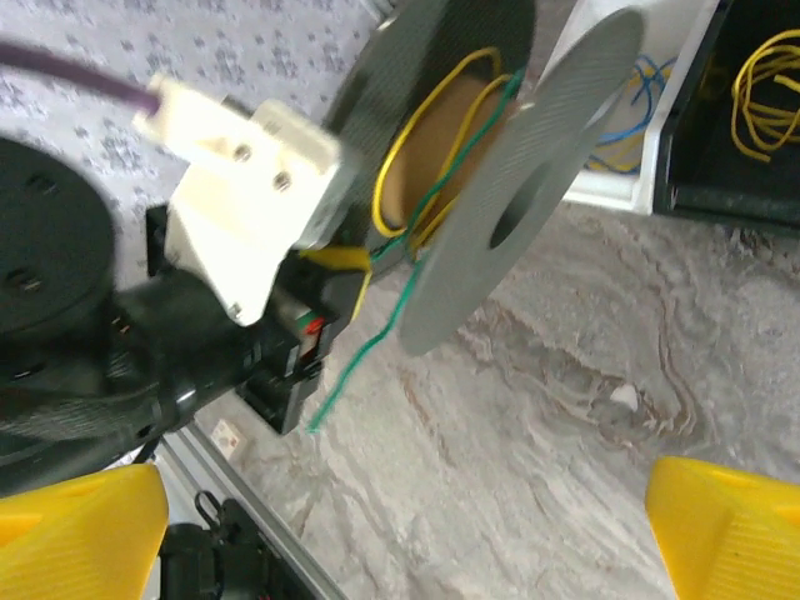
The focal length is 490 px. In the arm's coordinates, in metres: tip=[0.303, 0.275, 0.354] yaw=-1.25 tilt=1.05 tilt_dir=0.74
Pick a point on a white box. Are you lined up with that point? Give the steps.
White box: pixel (650, 150)
Going straight down, the gripper lands at: (687, 527)
Gap right in the picture ≈ 0.053 m (as if seen from straight overhead; perspective puts the point's pixel left of the landing spot)
Gap up in the picture ≈ 0.254 m
Picture right, in the arm's axes = (cos(yaw), sin(yaw)) = (cos(-1.25), sin(-1.25)) = (0.315, -0.949)
Picture up, in the arm's axes = (-sin(yaw), cos(yaw)) = (0.949, 0.315)
Move = gap right * picture right + gap up * picture up = 0.053 * (0.315, -0.949) + 0.254 * (0.949, 0.315) = (0.258, 0.030) m
Target = tip + move = (0.303, 0.275) + (0.258, 0.030) = (0.561, 0.305) m
Distance to move = sqrt(0.258^2 + 0.030^2) = 0.260 m
Lined up (within 0.02 m)? 0.260 >= 0.02, so no
